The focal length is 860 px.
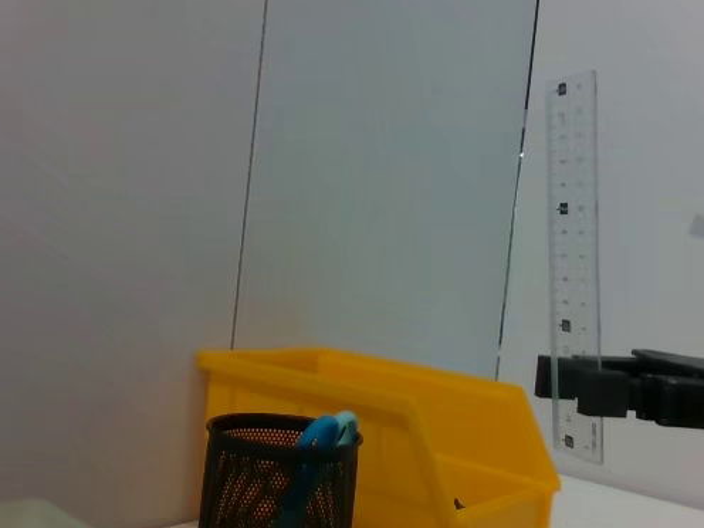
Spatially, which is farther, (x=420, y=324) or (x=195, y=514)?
(x=420, y=324)

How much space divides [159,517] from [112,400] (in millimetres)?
98

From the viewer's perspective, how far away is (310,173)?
0.688 metres

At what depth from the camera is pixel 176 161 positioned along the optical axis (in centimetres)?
58.0

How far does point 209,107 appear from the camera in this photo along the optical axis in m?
0.599

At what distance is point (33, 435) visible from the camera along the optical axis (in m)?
0.512

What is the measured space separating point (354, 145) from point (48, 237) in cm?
29.8

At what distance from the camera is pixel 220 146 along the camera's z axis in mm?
610

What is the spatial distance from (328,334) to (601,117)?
0.396 m

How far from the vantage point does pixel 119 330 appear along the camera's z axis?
55.5 cm

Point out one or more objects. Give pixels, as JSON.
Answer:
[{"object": "ruler", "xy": [575, 254]}]

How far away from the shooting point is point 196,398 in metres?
0.613

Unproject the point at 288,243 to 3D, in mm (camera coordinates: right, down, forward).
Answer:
(-50, -16, 676)

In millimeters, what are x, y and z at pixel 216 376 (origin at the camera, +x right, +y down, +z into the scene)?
(-94, 78, 596)

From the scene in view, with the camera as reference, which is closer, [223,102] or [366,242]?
[223,102]

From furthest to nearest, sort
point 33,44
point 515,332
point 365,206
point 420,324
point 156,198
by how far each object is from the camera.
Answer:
point 515,332, point 420,324, point 365,206, point 156,198, point 33,44

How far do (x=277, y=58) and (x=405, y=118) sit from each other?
172 millimetres

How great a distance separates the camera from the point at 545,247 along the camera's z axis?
3.072 ft
